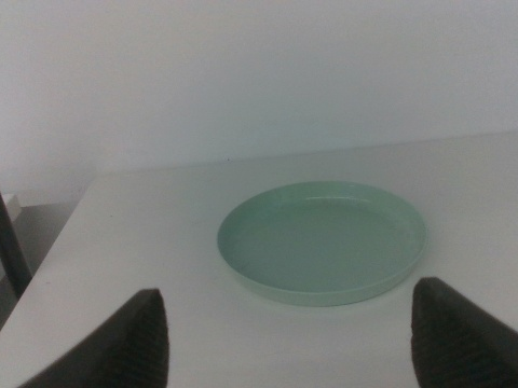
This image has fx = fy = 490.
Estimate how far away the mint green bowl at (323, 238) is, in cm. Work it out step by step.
Physical size: about 18.6 cm
Edge pixels: (218, 243), (423, 243)
Size in the image = 423 - 218 = 205 px
Distance from the camera = focal length * physical size / size in the image = 490 * 18.6 / 205 = 44.5 cm
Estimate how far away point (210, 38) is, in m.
0.590
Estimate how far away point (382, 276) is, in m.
0.405
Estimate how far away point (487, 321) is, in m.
0.093
